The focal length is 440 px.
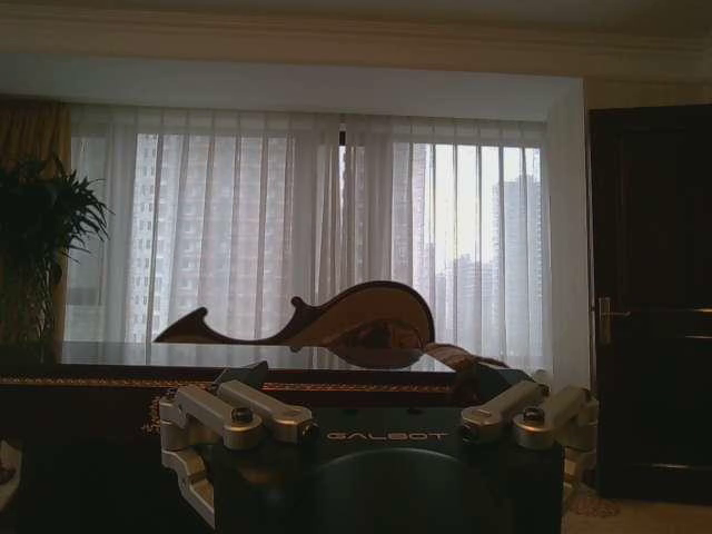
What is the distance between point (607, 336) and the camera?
219.1 cm

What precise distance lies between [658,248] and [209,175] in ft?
9.23

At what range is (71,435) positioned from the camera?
2.805ft

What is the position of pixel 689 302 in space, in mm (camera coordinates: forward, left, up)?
(2130, -1660, -167)

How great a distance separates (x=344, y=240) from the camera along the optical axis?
3187 mm

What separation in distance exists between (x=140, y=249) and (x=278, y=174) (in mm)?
1124

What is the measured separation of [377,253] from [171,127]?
176.7cm

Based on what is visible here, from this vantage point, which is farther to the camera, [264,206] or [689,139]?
[264,206]

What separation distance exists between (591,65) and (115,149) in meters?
3.15

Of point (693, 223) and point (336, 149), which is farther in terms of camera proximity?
point (336, 149)

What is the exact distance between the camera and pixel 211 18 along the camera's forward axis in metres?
2.31

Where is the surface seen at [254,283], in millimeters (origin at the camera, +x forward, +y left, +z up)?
(3114, 699, -104)

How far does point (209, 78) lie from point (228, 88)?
16.2cm

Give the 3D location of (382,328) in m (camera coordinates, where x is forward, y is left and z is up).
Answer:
(2.282, -0.157, -0.315)

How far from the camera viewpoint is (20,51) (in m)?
2.29

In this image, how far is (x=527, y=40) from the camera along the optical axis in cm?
237.8

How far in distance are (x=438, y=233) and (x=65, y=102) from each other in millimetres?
2806

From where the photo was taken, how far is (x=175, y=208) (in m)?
3.13

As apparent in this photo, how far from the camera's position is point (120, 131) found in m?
3.16

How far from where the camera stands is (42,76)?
2.56m
